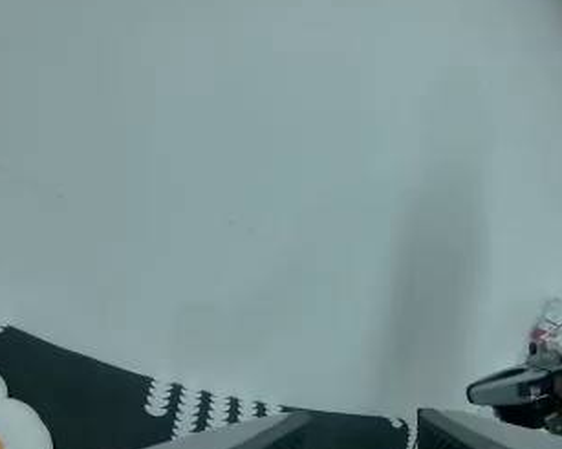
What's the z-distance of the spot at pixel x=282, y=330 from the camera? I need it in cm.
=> 61.5
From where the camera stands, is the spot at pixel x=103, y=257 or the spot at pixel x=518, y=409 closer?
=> spot at pixel x=518, y=409
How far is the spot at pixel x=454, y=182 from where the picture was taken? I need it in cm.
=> 64.9
